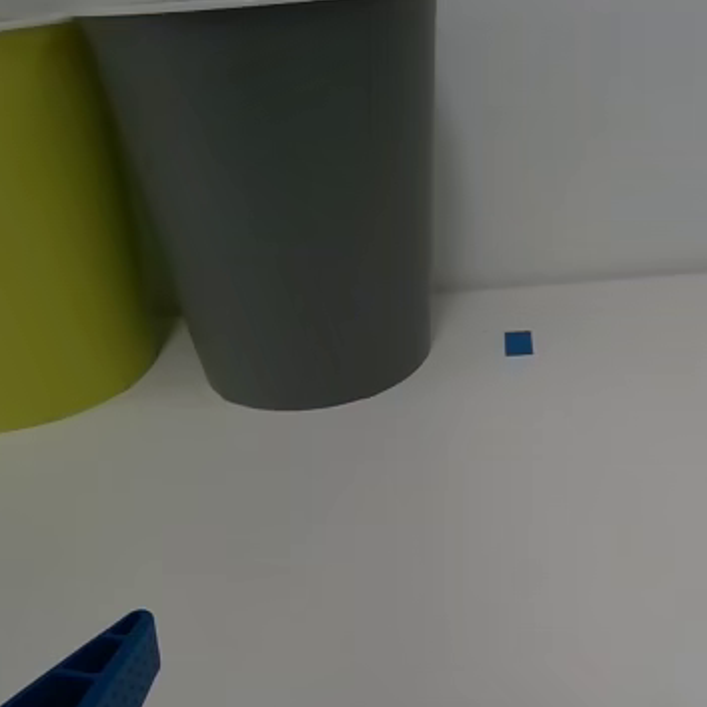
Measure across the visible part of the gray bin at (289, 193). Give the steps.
Physical span ≈ 23.4 cm
Opposite edges: (259, 7), (293, 408)
Span in pixels = √((293 − 259)² + (408 − 7)²) = 402 px
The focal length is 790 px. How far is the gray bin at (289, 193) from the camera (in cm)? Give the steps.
Distance from the camera = focal length × physical span ÷ span in pixels = 790 × 23.4 ÷ 402 = 46.0 cm
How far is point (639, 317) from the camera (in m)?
0.577
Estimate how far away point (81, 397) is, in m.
0.547
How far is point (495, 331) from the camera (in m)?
0.588
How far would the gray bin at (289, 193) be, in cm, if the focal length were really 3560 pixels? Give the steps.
Distance from the camera = focal length × physical span ÷ span in pixels = 3560 × 23.4 ÷ 402 = 207.2 cm
